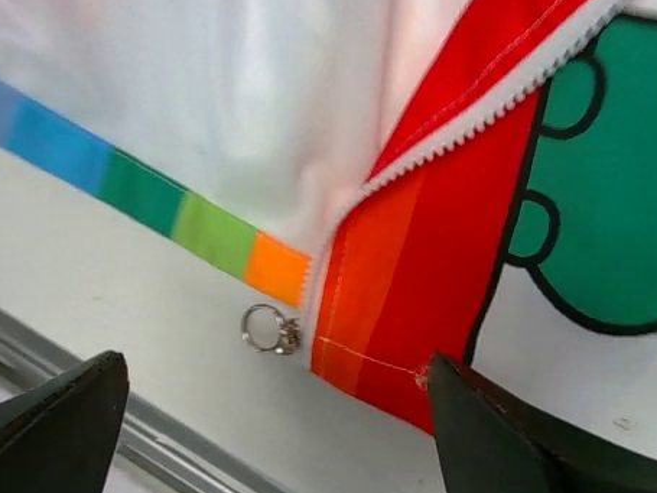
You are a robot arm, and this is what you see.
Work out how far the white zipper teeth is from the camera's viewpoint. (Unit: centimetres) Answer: 14.0 cm
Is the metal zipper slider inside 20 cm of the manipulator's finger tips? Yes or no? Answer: yes
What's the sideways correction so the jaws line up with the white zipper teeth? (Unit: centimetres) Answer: 8.1 cm right
